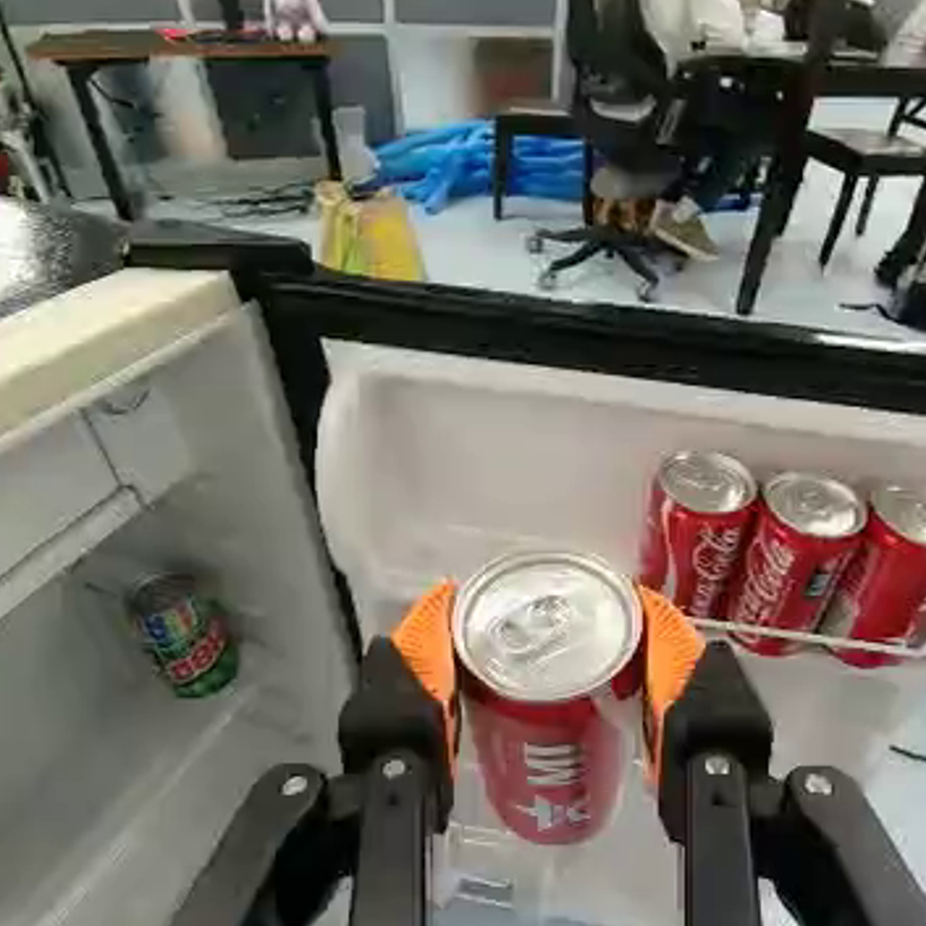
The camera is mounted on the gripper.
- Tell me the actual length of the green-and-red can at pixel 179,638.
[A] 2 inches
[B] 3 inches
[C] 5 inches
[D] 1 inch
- C
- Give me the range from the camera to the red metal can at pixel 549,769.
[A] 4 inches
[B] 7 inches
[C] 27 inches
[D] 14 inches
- B
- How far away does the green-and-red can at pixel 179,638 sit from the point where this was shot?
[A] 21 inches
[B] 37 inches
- A
